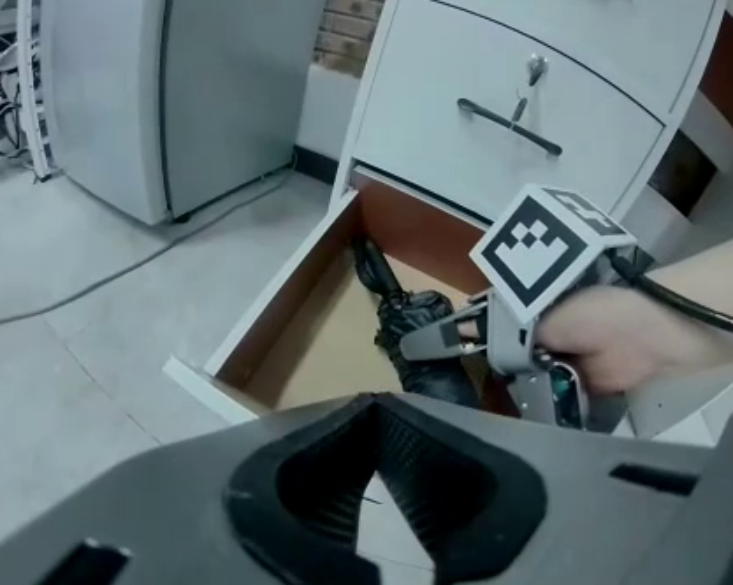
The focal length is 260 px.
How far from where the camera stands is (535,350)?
14.5cm

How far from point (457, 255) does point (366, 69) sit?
0.850 feet

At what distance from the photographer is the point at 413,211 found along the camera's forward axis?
0.33 metres

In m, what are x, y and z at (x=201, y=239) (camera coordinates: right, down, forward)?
(-0.345, -0.105, 0.495)

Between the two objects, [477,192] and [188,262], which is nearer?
[477,192]

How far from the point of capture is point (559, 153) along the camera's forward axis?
8.18 inches

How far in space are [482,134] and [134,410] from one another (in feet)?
1.76

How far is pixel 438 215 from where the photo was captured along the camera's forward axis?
1.028 feet

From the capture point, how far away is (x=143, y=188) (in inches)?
14.36

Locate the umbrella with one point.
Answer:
(438, 378)

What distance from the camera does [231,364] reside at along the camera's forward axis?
9.06 inches

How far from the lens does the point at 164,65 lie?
26.1cm

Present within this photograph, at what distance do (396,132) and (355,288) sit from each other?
212 millimetres

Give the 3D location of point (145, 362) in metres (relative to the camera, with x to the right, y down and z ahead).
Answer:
(-0.317, 0.109, 0.317)

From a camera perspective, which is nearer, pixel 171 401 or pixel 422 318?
pixel 422 318

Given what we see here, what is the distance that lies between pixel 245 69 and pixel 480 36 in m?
0.49

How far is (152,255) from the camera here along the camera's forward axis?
429mm

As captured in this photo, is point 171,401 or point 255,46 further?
point 255,46

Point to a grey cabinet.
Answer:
(157,11)
